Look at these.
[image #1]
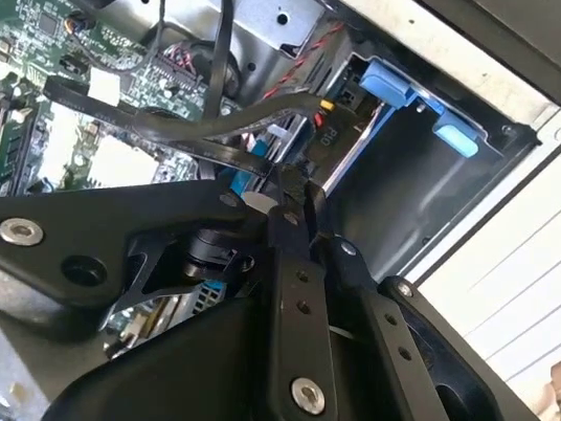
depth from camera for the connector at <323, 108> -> approx. 14.8 cm
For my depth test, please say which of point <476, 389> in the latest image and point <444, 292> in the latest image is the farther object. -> point <444, 292> in the latest image
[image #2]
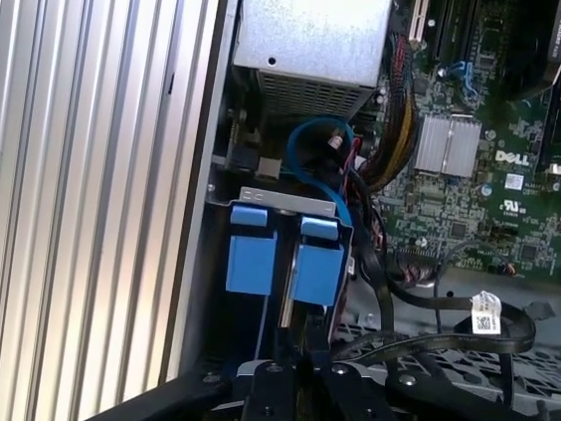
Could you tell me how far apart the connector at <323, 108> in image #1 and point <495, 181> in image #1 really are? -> approx. 6.7 cm
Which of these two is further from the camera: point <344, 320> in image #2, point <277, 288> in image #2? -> point <344, 320> in image #2
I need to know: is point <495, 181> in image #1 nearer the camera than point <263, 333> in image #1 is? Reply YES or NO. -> NO
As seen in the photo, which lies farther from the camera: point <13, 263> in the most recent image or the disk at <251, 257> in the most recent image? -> point <13, 263> in the most recent image
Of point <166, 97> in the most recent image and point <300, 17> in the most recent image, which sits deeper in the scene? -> point <166, 97> in the most recent image
